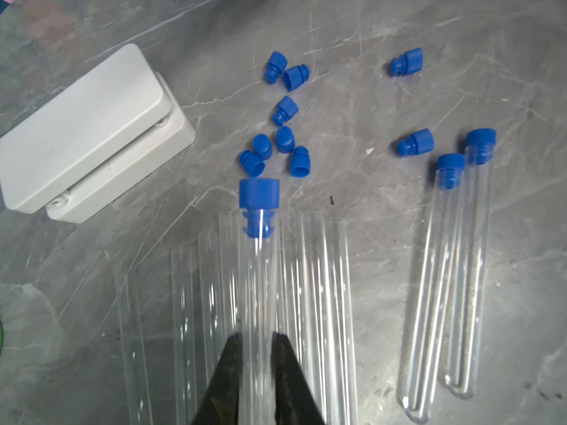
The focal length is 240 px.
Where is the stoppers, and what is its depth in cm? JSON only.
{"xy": [283, 139], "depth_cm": 18.6}
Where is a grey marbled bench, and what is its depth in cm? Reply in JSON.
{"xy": [544, 310], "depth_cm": 14.8}
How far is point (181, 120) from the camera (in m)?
0.200
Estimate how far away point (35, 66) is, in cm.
28.6
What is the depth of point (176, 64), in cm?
24.4
